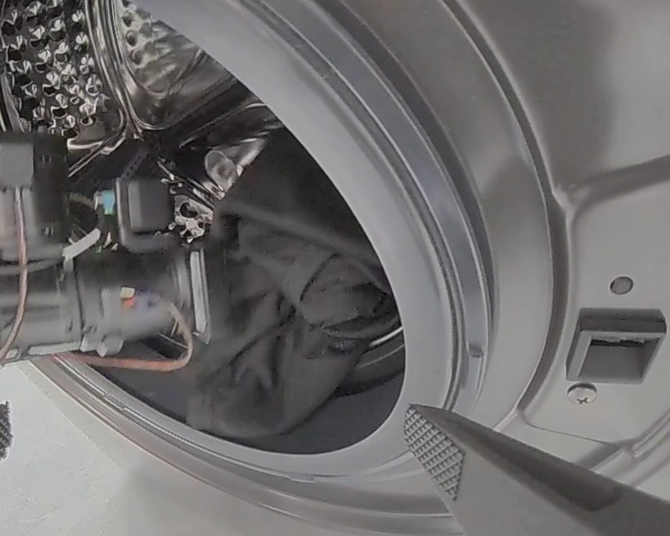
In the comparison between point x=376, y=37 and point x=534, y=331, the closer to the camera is point x=376, y=37.
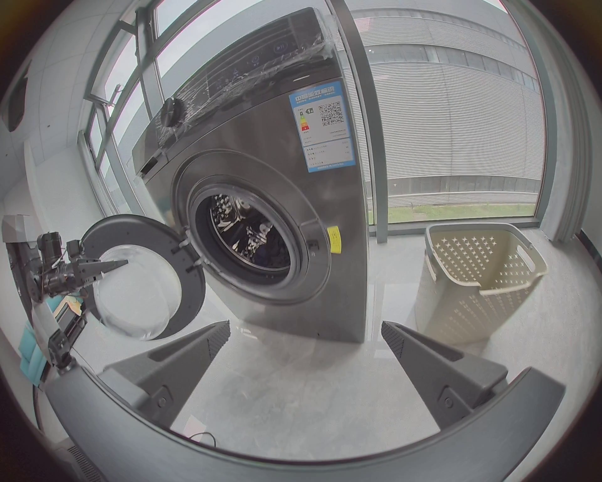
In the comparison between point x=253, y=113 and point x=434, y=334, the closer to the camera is point x=253, y=113.
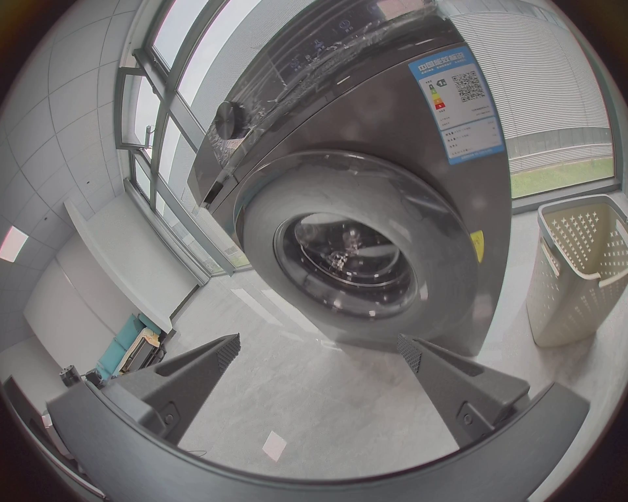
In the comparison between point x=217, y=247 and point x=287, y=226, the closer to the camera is point x=287, y=226.
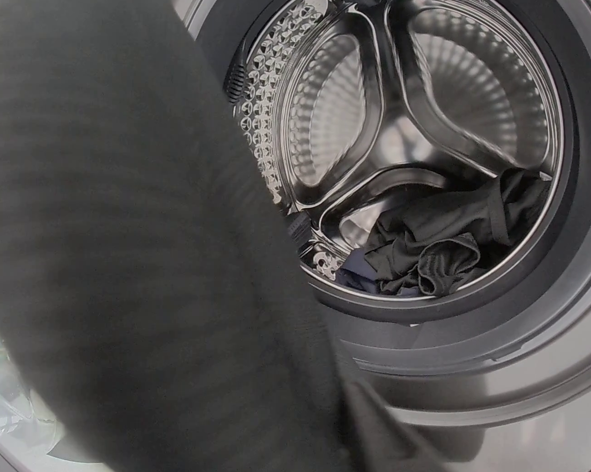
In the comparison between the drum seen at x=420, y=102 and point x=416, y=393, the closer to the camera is point x=416, y=393.
